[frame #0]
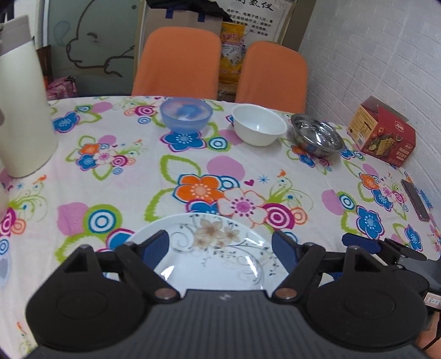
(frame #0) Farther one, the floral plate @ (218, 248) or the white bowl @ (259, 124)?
Given the floral plate @ (218, 248) and the white bowl @ (259, 124), the farther one from the lens is the white bowl.
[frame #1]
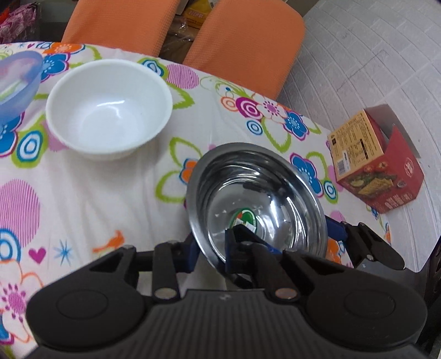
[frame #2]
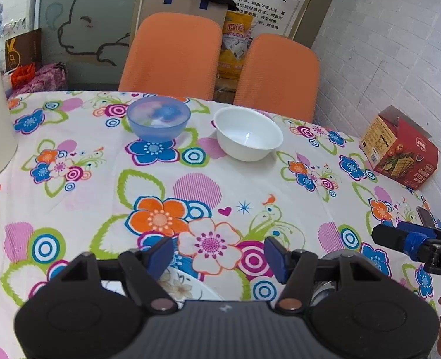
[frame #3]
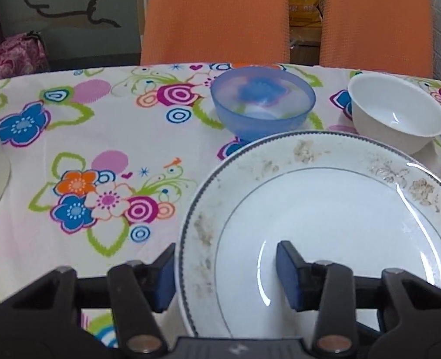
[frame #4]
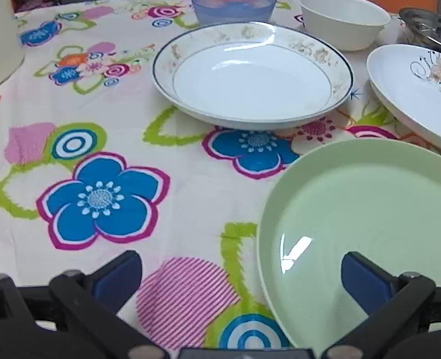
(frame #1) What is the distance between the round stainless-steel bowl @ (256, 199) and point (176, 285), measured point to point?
The distance from the round stainless-steel bowl @ (256, 199) to point (176, 285) is 14.6 cm.
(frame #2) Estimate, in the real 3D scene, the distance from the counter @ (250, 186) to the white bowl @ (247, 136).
The distance from the counter @ (250, 186) to the white bowl @ (247, 136) is 11.4 cm.
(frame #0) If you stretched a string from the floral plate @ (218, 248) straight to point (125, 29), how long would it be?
distance from the floral plate @ (218, 248) to point (125, 29) is roughly 143.2 cm
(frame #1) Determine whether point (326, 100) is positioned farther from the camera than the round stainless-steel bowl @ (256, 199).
yes
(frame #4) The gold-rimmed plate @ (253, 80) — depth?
Looking through the camera, the gold-rimmed plate @ (253, 80) is about 30.4 cm away.
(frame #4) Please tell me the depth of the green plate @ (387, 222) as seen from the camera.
The green plate @ (387, 222) appears at a camera distance of 20.1 cm.
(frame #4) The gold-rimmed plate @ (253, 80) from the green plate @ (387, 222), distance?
In the real scene, the gold-rimmed plate @ (253, 80) and the green plate @ (387, 222) are separated by 17.6 cm, point to point.
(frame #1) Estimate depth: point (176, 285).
The estimated depth of point (176, 285) from the camera is 6.4 cm.
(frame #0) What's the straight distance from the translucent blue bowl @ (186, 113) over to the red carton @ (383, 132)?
The red carton @ (383, 132) lies at a distance from the translucent blue bowl @ (186, 113) of about 54.8 cm.
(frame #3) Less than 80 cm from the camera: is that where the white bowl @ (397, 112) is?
yes
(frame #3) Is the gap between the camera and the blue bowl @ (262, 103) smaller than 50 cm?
yes
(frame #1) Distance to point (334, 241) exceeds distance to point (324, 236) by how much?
The difference in camera distance, point (334, 241) minus point (324, 236), is 9.8 cm.
